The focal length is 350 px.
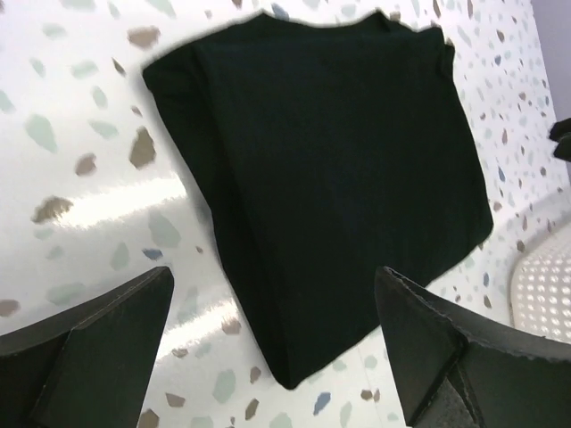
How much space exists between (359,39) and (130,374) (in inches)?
11.36

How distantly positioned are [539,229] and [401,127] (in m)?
0.319

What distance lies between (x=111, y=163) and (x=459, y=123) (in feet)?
1.062

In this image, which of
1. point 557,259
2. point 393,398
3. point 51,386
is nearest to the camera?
point 51,386

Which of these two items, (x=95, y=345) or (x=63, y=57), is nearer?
(x=95, y=345)

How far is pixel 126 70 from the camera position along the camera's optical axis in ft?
0.679

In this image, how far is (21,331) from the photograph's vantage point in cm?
8.2

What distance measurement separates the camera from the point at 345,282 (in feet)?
0.835

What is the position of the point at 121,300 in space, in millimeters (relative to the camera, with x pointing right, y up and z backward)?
(-50, -25, -103)

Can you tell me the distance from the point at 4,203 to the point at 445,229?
33.7cm

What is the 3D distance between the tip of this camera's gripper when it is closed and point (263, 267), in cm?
7.3

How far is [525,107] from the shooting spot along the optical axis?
0.489 m

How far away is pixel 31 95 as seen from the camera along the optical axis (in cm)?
18.1

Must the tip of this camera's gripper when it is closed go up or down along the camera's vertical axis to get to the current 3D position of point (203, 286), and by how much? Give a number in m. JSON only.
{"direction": "down", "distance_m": 0.021}

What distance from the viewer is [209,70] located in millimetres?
197

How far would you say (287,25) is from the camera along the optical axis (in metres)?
0.262

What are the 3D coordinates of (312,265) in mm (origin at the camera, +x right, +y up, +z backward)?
(15, -33, -238)

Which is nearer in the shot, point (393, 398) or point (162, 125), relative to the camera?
point (162, 125)

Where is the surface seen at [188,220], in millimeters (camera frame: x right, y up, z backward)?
(-65, -2, -221)

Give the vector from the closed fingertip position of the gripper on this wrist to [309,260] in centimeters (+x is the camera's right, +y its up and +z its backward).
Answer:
(2.0, -0.5, -8.8)

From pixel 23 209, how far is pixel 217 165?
0.339 ft

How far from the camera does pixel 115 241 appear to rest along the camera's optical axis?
198 millimetres

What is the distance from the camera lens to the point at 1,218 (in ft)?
0.560

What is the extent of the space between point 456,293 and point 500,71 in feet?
0.998

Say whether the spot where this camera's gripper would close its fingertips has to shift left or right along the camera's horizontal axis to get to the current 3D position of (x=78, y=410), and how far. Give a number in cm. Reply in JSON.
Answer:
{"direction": "left", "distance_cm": 4.2}

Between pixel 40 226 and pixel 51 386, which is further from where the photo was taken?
pixel 40 226

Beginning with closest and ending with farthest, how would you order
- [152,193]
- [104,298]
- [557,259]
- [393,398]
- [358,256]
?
[104,298], [152,193], [358,256], [393,398], [557,259]
